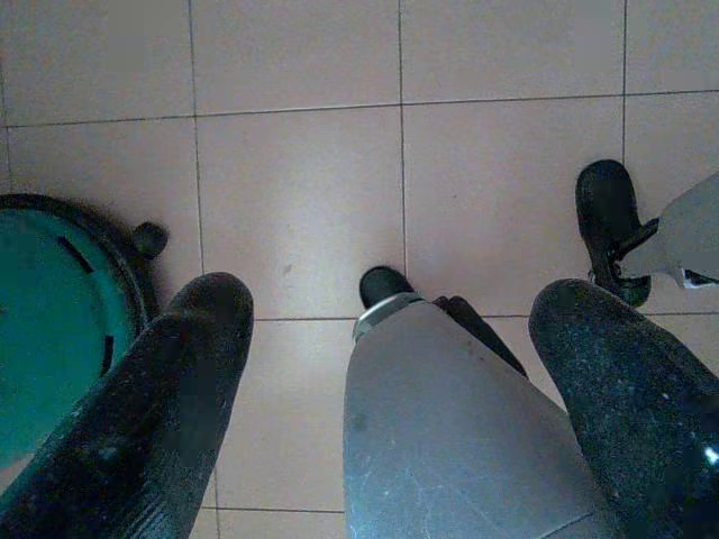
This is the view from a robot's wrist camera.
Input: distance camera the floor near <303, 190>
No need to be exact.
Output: 0.62 metres
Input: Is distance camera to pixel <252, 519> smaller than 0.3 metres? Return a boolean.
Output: false
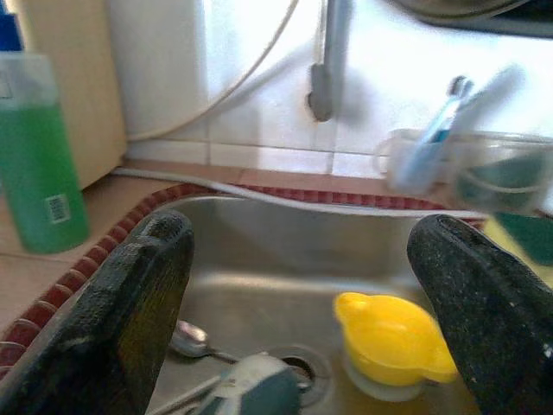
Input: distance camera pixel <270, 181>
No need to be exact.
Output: 0.50 metres
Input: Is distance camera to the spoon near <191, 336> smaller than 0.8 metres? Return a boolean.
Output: true
